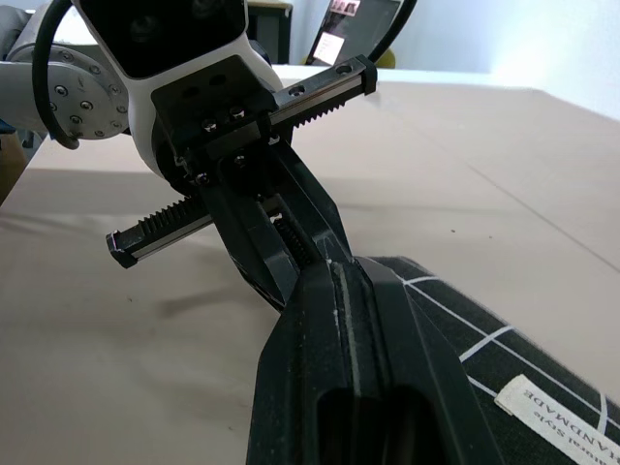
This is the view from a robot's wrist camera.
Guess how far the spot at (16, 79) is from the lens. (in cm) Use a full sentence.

In this image, the depth of the spot at (16, 79) is roughly 17.1 cm.

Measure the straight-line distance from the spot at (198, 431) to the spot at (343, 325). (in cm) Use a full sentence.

The segment joining the spot at (198, 431) and the spot at (343, 325) has a length of 10.5 cm.

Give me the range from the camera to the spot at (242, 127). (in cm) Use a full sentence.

The spot at (242, 127) is at a depth of 11.8 cm.

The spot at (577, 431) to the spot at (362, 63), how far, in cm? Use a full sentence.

The actual distance between the spot at (577, 431) and the spot at (362, 63) is close to 13.0 cm.

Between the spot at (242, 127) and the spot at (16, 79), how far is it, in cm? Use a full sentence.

Taking depth into account, the spot at (16, 79) and the spot at (242, 127) are 12.9 cm apart.

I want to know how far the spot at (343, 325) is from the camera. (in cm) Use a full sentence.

The depth of the spot at (343, 325) is 6.4 cm.

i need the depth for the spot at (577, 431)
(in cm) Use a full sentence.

Relative to the camera, the spot at (577, 431) sits at a depth of 11.1 cm.

